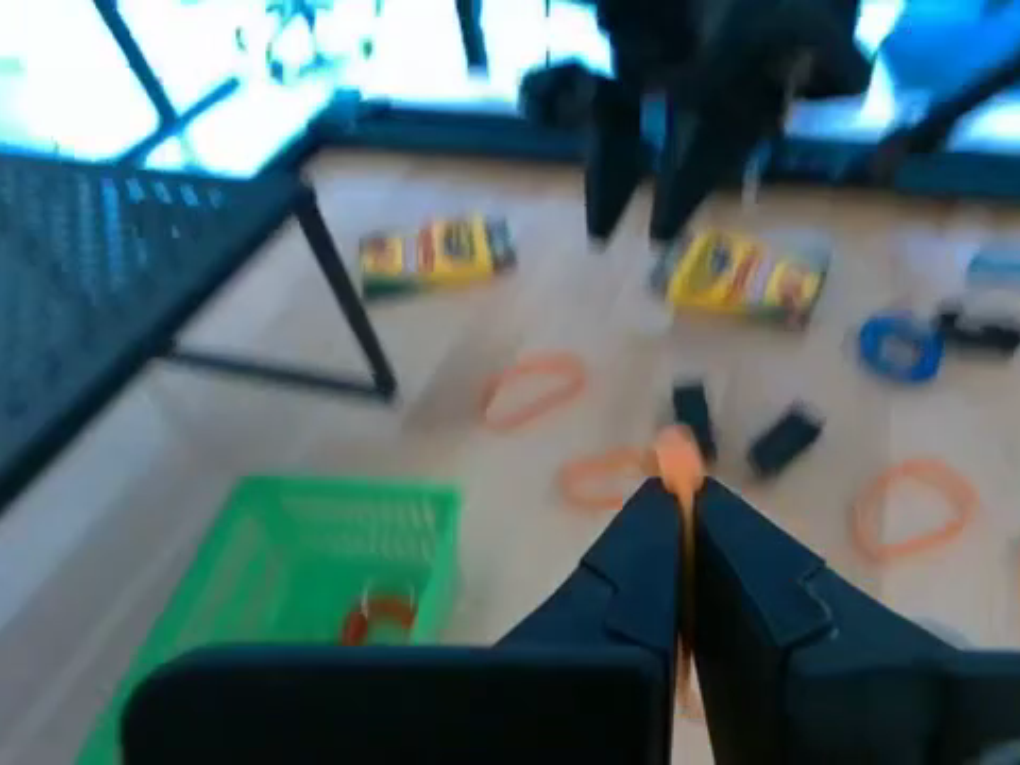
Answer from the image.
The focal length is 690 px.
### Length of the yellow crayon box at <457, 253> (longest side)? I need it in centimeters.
~11.4 cm

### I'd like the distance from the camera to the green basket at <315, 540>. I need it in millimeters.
~349 mm

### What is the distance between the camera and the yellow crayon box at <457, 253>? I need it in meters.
~0.522 m

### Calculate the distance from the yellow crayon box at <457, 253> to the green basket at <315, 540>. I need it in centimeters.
~25.2 cm

